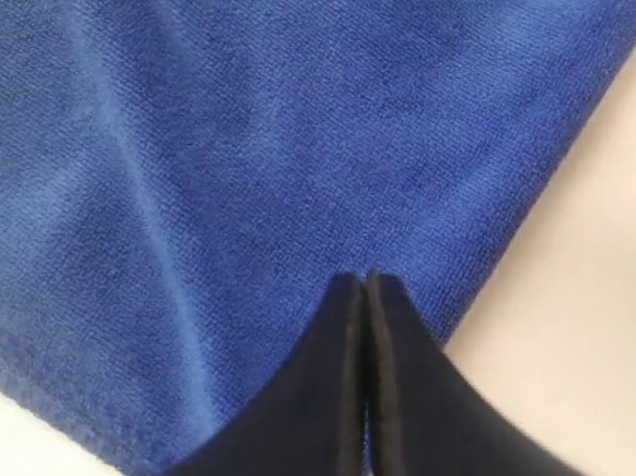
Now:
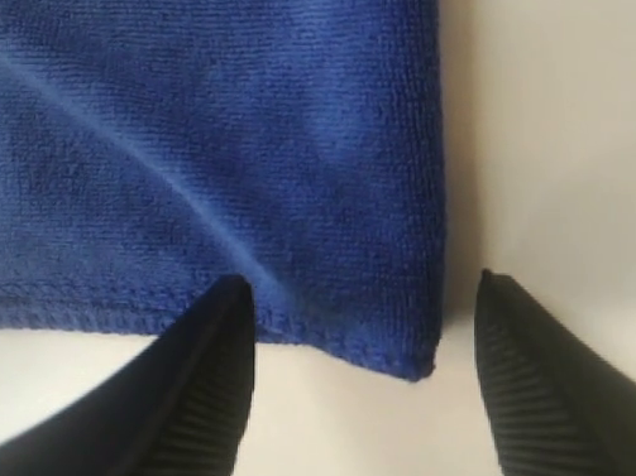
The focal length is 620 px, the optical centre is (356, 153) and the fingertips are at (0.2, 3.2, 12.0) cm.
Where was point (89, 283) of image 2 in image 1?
[48, 362]
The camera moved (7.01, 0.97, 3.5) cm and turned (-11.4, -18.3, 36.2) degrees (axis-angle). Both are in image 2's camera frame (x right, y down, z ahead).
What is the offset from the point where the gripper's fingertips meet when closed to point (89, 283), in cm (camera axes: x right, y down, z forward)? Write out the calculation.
Same point in image 1: (48, 362)
Lens distortion: small
Without the rotation = (48, 362) rotated by (11.4, 18.3, -36.2) degrees = (388, 295)
Shift in x = 388 - 89 = 299 px
Pixels from centre = 388 - 356 = 32 px
Depth = (focal length × move right - pixels from centre × move ahead) / shift = (620 × 7.01 - 32 × 3.5) / 299 = (4346.2 - 112) / 299 = 4234.2 / 299 = 14.2 cm
Right of the camera = (x - centre x) × depth / focal length = (89 - 356) × 14.2 / 620 = -6.1 cm
Down from the camera = (y - centre y) × depth / focal length = (283 - 153) × 14.2 / 620 = 3.0 cm
From the fingertips = (right, down, depth) - fingertips = (-6.1, 3.0, 14.2) - (0.2, 3.2, 12.0) = (-6.3, -0.2, 2.2) cm
Is that point where the fingertips would close? no
